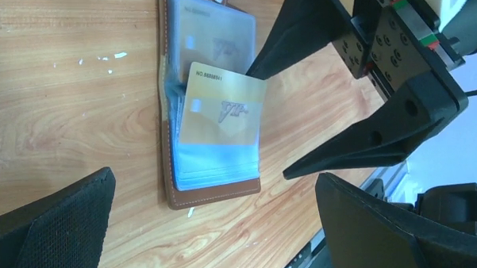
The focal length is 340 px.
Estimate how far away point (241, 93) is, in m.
0.259
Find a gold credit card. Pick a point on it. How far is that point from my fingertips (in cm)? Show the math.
Where the fingertips would meet: at (216, 178), depth ≈ 14.9 cm
Gold credit card: at (225, 93), depth ≈ 24.6 cm
Ahead = object depth - fingertip depth = 24.6 - 14.9 = 9.7 cm
Right of the fingertips ≈ 0.6 cm
Down from the fingertips ≈ -4.9 cm
Distance = √(ahead² + right² + down²) = √(9.7² + 0.6² + (-4.9)²) = 10.9 cm
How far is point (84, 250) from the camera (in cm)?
11.6
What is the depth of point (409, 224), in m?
0.088
